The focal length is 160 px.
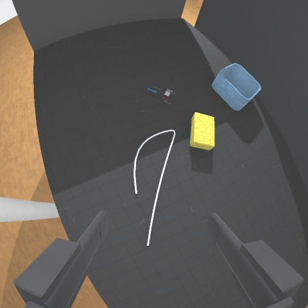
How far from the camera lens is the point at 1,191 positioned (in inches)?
36.13

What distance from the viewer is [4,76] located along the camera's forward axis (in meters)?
1.26

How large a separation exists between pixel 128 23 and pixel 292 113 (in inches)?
33.05

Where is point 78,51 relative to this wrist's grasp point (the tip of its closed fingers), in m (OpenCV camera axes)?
(-0.293, -0.465, 0.332)

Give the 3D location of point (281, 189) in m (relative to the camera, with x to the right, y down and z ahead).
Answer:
(0.436, 0.120, 0.426)

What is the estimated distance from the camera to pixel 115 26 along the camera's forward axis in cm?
57.1

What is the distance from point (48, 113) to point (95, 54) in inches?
11.03

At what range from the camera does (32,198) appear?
964mm

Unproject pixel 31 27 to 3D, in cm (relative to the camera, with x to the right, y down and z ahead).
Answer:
(-50.2, -52.7, 39.1)

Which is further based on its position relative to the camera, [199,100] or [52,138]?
[199,100]

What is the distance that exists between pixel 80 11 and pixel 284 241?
3.865ft

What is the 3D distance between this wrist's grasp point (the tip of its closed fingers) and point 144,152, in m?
0.26

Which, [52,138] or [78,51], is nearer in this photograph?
[52,138]

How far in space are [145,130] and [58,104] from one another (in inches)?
10.77

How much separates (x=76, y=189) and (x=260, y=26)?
0.89 m

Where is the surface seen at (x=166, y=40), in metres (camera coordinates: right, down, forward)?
(0.056, -0.473, 0.566)

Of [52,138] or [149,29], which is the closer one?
[52,138]

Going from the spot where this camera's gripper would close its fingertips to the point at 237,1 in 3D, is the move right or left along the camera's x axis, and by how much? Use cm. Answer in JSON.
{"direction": "right", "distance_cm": 38.1}

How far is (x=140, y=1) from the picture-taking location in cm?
52.0

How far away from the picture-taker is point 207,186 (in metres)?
0.39

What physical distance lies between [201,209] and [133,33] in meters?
0.71

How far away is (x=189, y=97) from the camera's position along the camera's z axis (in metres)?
0.48

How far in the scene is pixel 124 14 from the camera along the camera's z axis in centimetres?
56.7

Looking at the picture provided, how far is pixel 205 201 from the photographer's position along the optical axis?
0.38m

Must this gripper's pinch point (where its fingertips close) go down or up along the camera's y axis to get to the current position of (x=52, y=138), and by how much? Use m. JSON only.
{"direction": "up", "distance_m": 0.113}
